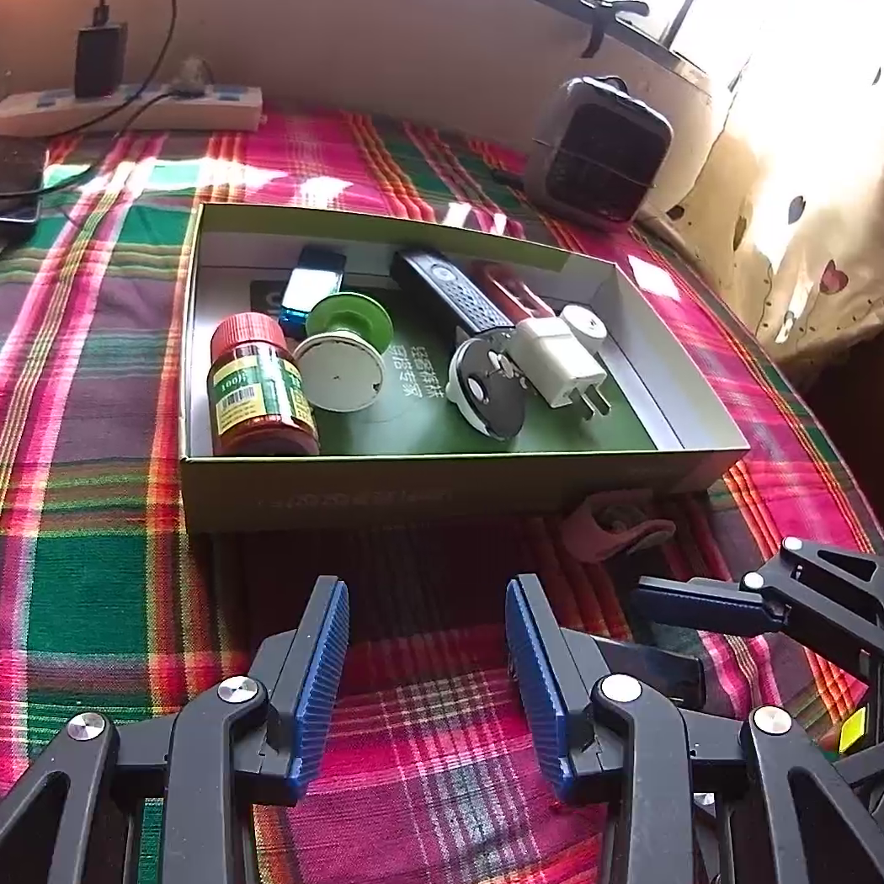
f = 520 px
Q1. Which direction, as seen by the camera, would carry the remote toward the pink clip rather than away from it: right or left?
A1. right

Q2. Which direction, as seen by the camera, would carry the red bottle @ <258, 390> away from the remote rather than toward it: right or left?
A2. left

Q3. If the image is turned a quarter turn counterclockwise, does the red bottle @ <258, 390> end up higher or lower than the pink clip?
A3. lower

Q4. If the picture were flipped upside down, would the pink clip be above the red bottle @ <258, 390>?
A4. yes

